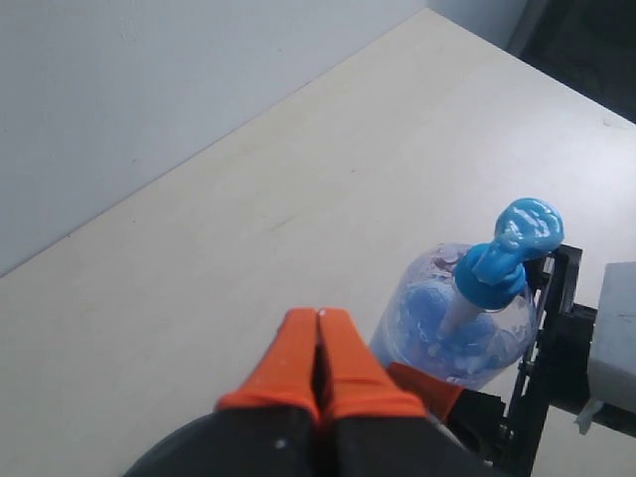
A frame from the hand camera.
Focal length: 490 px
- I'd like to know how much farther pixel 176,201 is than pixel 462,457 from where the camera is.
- 0.463 metres
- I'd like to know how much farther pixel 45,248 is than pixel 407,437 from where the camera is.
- 0.419 metres
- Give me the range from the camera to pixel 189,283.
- 0.475 metres
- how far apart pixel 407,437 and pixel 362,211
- 0.479 metres
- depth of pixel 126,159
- 0.496 metres
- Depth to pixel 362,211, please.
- 0.545 metres
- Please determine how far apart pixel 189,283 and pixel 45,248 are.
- 0.148 metres
